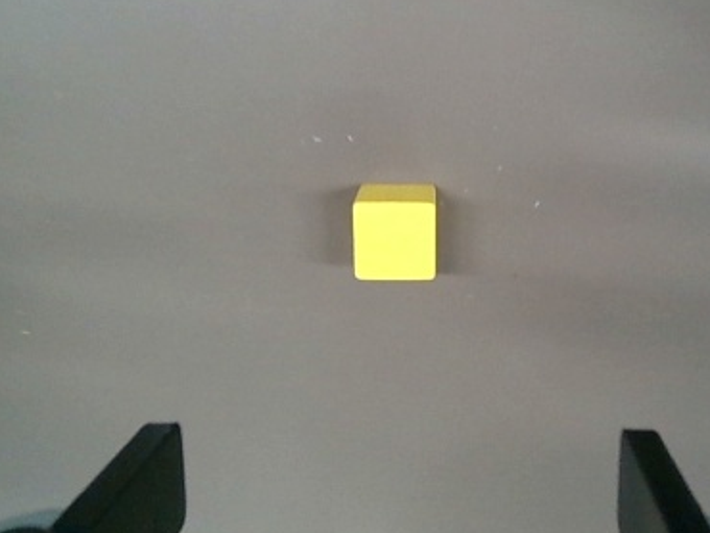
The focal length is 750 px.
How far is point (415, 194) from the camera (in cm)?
46.8
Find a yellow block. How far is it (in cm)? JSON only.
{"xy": [396, 213], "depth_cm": 44.6}
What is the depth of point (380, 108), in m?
0.480
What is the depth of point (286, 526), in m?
0.551
